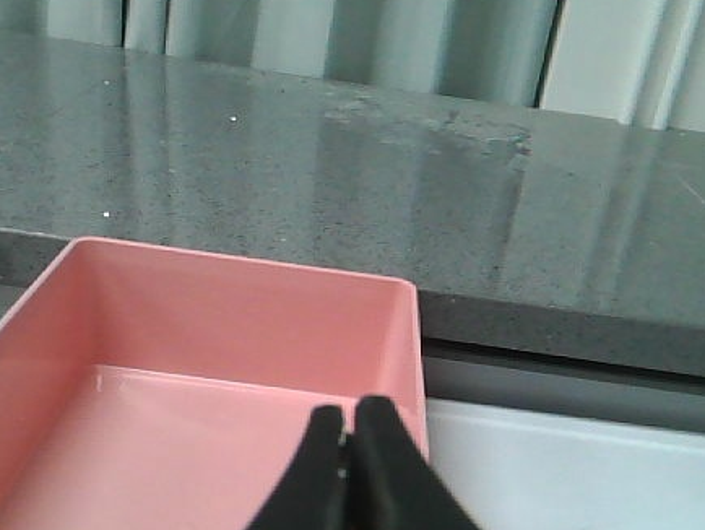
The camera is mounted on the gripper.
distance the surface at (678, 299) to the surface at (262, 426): 0.33 metres
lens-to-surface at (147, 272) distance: 0.56 metres
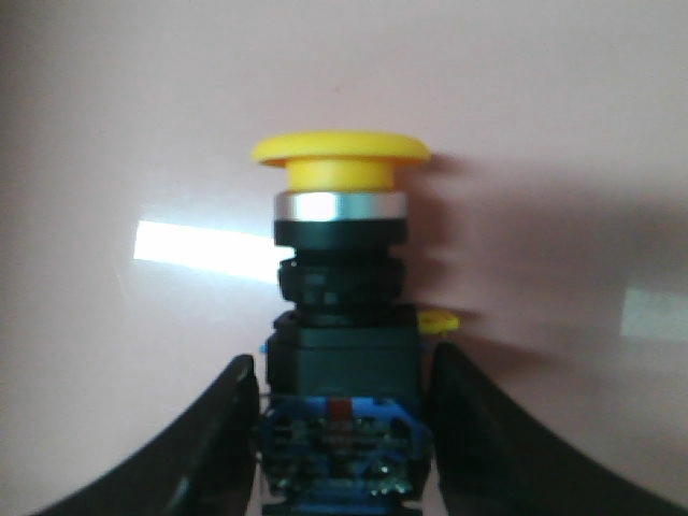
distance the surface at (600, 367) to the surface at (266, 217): 0.08 metres
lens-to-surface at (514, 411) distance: 0.09 metres
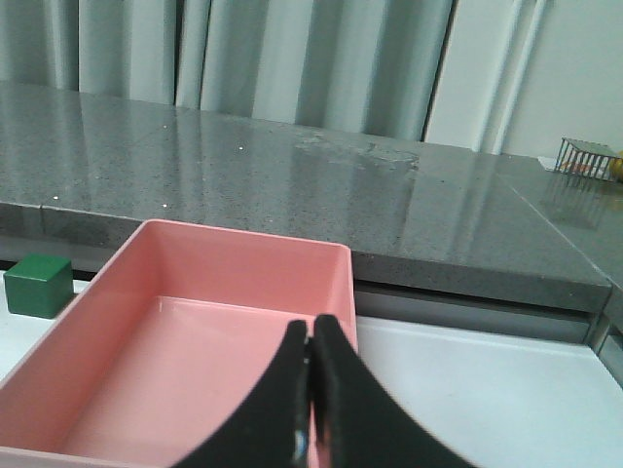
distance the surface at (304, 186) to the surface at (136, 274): 0.32 metres
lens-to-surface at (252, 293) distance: 0.58 metres
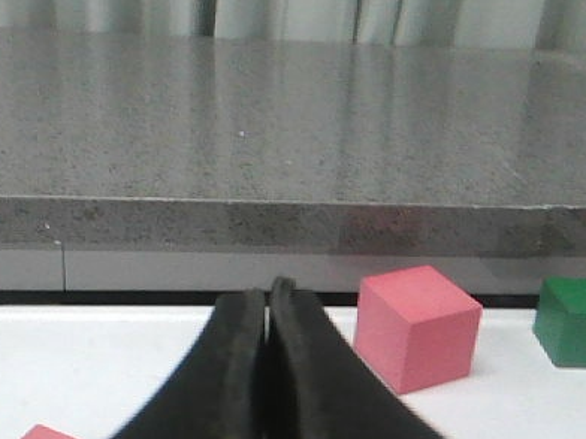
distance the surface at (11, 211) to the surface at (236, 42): 0.59 metres
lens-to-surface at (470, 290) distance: 0.61 metres
